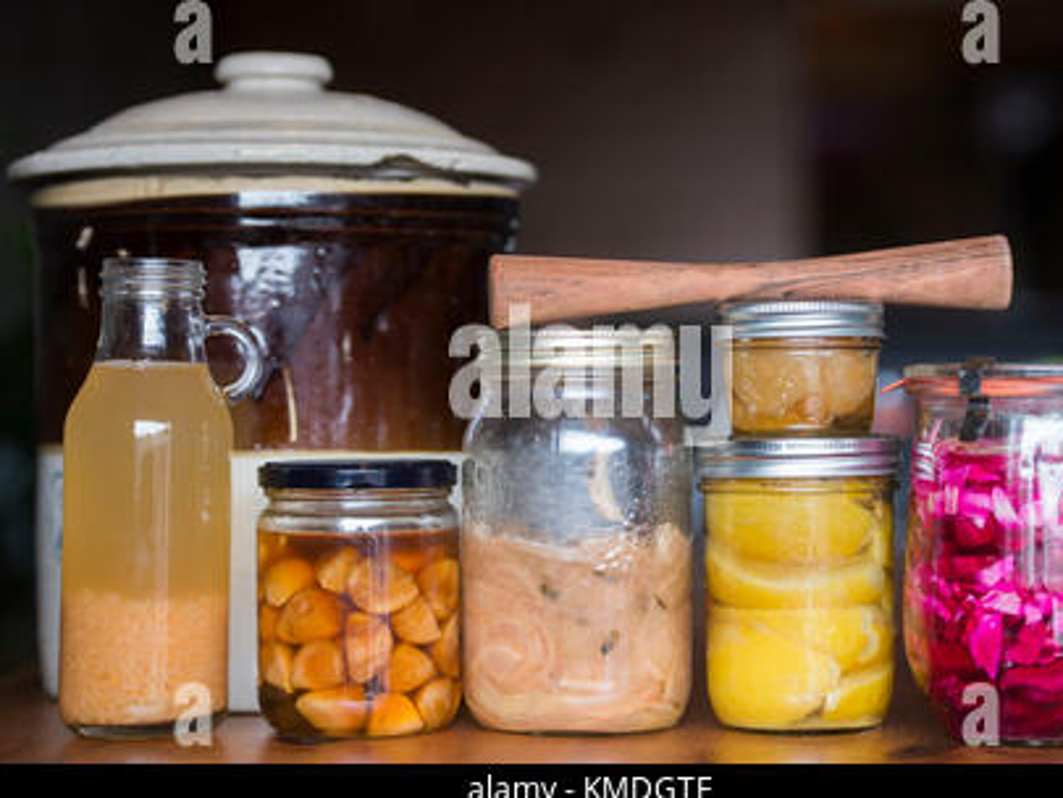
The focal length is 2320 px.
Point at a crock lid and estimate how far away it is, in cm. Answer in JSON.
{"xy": [276, 132], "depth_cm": 106.1}
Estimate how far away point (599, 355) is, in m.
1.002
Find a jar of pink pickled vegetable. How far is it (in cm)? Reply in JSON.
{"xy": [1038, 549], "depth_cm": 95.0}
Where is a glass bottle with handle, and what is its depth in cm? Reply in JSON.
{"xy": [148, 510], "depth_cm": 98.5}
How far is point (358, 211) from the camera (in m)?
1.068
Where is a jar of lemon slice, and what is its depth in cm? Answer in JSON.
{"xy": [799, 581], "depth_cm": 98.3}
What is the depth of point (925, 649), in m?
0.984
